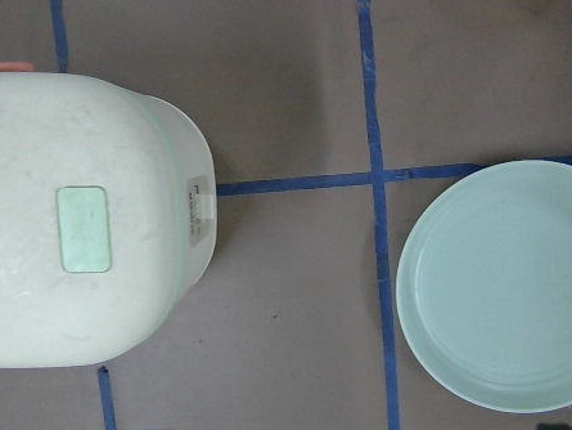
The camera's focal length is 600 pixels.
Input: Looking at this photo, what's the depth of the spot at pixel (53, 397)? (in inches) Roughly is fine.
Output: ~21 inches
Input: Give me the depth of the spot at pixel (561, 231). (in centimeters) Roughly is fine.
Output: ~47 centimeters
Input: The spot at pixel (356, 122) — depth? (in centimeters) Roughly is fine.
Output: ~48 centimeters
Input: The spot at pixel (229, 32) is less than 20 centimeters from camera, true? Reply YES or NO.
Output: NO
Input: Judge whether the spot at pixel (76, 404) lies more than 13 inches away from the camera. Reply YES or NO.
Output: YES
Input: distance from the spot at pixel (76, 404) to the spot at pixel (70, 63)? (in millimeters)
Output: ~292 millimeters
